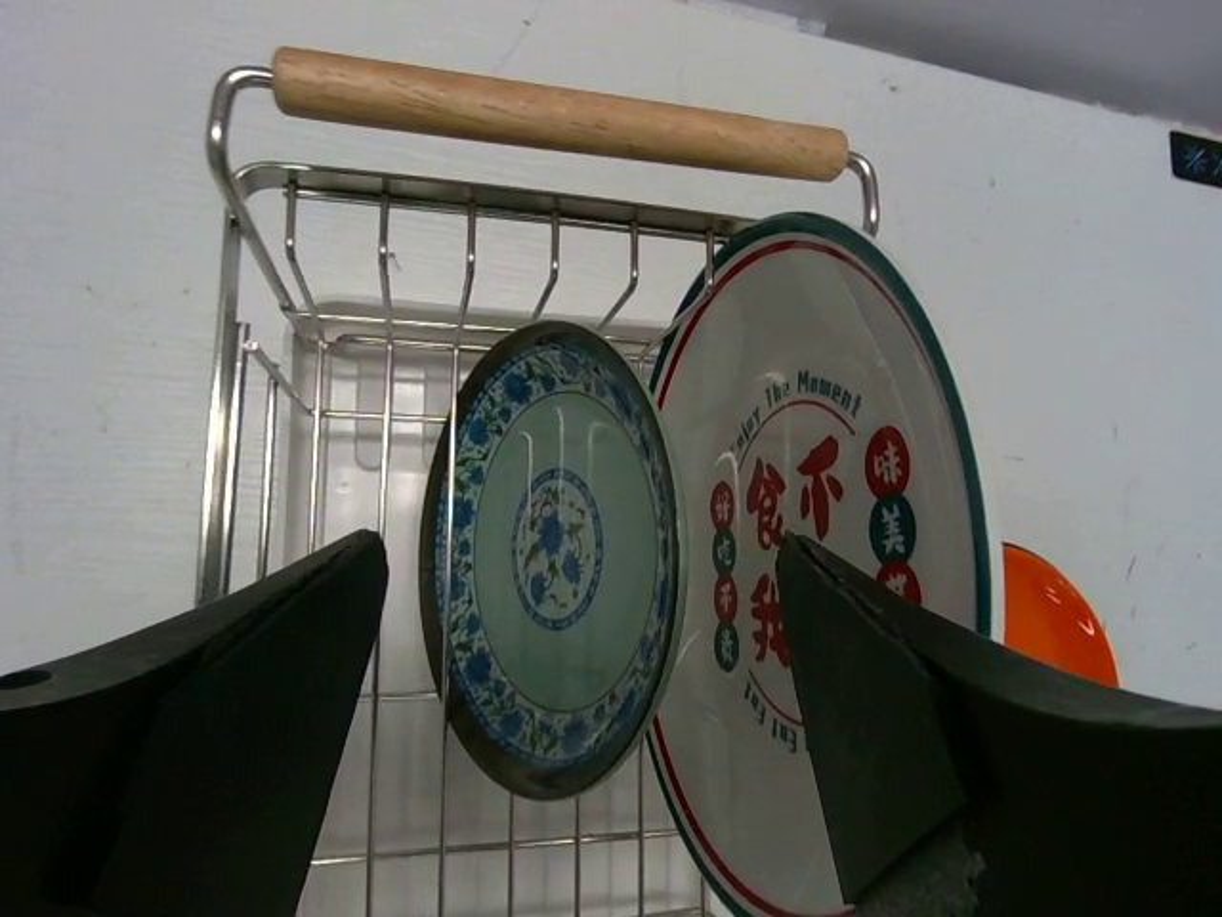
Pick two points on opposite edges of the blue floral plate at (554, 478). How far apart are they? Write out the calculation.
True size ≈ 14.6 cm
Edge pixels: (553, 321), (553, 797)
Apparent size = 797 − 321 = 476 px
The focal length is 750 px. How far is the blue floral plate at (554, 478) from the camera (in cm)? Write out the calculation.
Depth = focal length × true size / apparent size = 750 × 14.6 / 476 = 23.0 cm
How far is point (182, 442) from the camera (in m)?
0.31
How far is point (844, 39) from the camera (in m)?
0.44
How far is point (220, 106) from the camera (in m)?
0.16
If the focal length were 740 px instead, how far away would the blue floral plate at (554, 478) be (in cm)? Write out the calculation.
Depth = focal length × true size / apparent size = 740 × 14.6 / 476 = 22.7 cm
